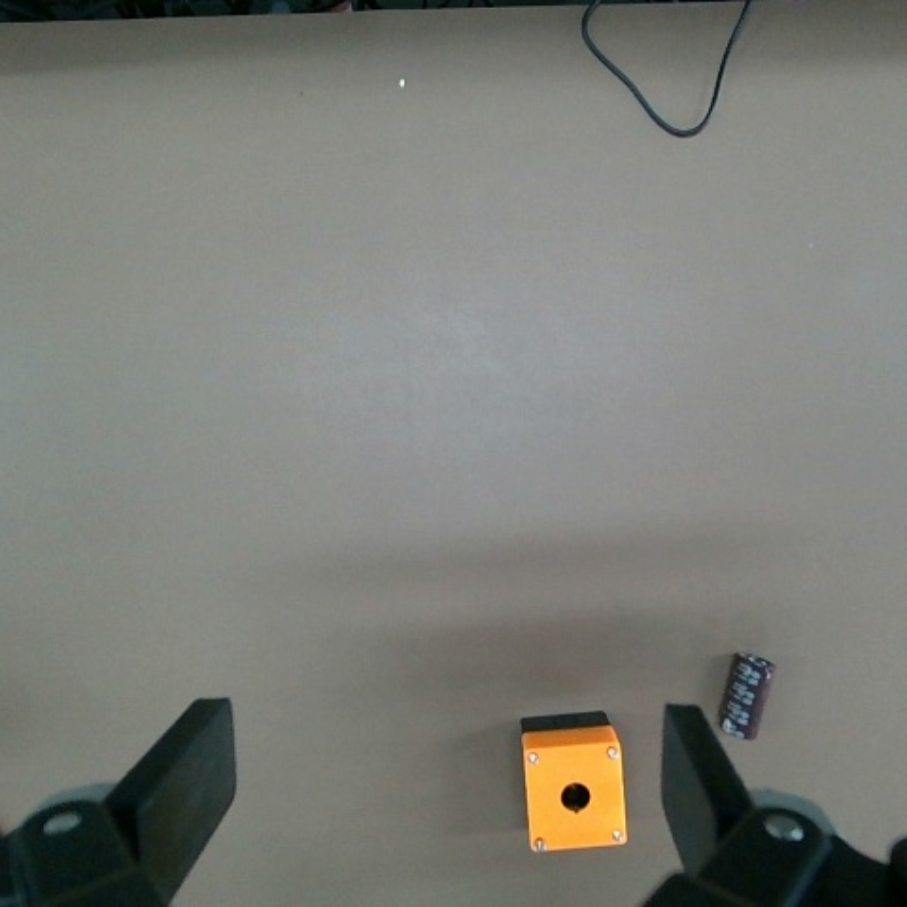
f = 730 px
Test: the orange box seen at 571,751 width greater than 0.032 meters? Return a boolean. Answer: True
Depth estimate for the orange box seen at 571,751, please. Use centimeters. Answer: 54
